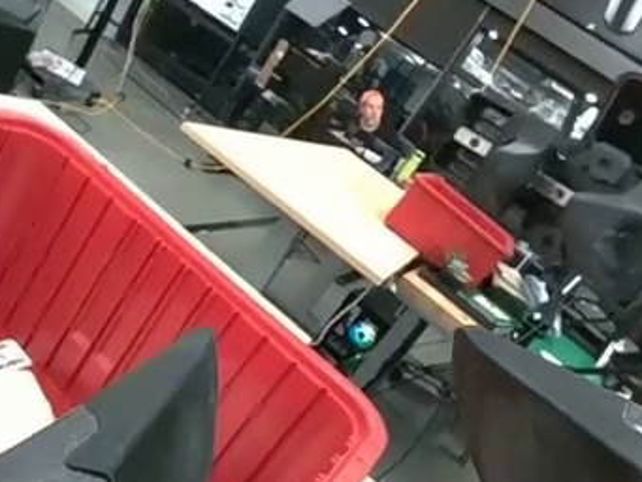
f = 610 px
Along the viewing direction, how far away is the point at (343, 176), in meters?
2.537 m
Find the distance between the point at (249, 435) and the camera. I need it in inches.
20.2 in
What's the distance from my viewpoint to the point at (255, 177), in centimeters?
176.5 cm
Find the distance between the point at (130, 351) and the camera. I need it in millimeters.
547 mm
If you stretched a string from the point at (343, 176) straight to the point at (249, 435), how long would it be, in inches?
81.7 in
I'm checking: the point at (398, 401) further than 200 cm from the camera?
yep
